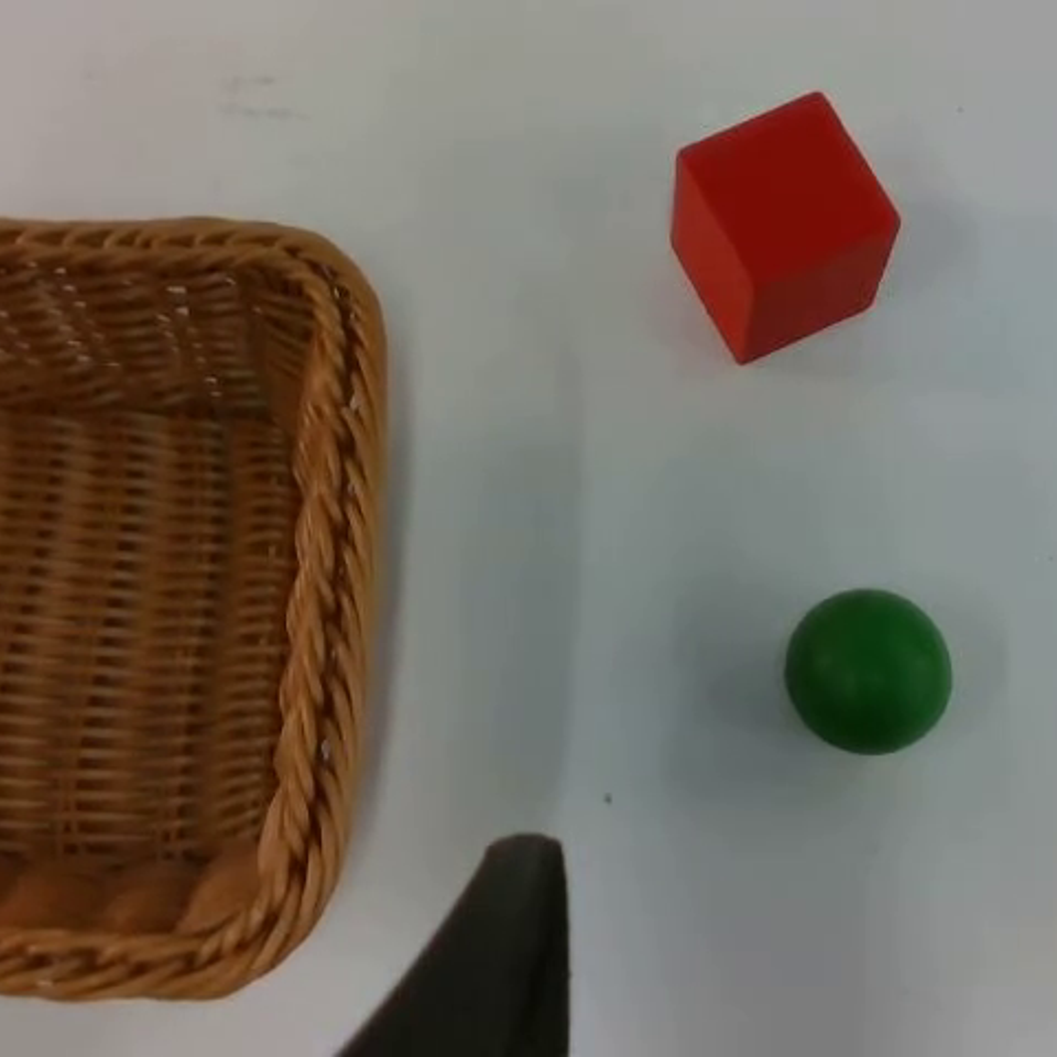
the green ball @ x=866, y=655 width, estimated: 43 mm
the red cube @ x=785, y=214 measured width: 64 mm
